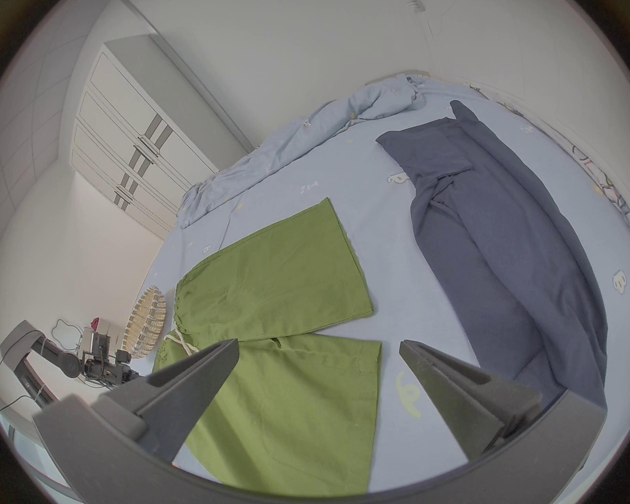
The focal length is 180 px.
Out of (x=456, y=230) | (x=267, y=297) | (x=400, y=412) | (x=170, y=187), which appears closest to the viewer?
(x=400, y=412)

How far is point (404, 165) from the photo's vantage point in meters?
0.310

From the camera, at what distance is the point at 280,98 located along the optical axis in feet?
3.780

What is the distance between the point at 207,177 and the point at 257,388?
1.500 metres

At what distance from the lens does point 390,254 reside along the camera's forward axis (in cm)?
23.9

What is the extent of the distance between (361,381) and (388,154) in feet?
1.446

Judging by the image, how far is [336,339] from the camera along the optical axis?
0.203 meters

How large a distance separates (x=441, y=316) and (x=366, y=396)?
0.387 ft

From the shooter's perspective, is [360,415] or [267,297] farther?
[267,297]

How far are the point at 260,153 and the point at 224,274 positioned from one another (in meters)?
0.580

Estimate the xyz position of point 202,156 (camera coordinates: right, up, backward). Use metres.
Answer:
(-0.814, 0.695, -1.081)

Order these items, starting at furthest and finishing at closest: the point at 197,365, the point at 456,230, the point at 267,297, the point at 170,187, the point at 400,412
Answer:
the point at 170,187 > the point at 267,297 > the point at 456,230 > the point at 400,412 > the point at 197,365

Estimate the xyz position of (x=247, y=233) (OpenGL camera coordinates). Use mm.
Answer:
(-180, 51, -462)

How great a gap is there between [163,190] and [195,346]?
1.685 metres

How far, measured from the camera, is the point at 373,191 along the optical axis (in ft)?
1.064

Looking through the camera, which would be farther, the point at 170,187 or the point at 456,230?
the point at 170,187

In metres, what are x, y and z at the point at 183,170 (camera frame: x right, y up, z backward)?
(-1.043, 0.653, -1.150)

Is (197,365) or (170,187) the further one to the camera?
(170,187)

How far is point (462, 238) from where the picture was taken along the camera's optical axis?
193mm

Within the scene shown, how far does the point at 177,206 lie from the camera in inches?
57.09

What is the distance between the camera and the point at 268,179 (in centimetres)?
61.9

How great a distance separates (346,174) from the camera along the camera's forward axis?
15.65 inches

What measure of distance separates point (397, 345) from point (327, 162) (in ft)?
1.550
